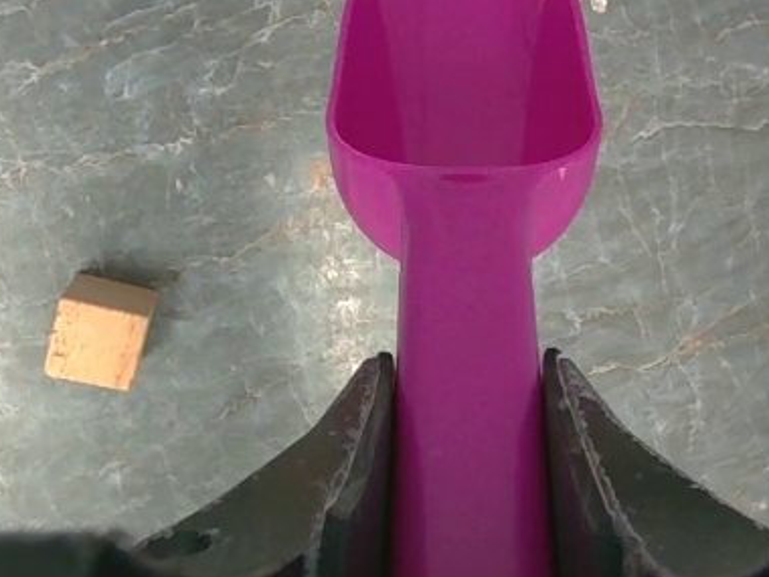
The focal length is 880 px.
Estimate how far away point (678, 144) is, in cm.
36.9
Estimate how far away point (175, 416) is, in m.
0.351
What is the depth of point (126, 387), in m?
0.313
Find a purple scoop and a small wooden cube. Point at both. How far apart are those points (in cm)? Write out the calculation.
Purple scoop: pixel (466, 110), depth ~ 16.1 cm
Small wooden cube: pixel (104, 318), depth ~ 30.3 cm
Gap in the image plane ~ 13.6 cm
Depth gap = 30.3 - 16.1 = 14.2 cm
Straight-line distance = sqrt(gap in the image plane**2 + depth gap**2) = sqrt(13.6**2 + 14.2**2) = 19.7 cm
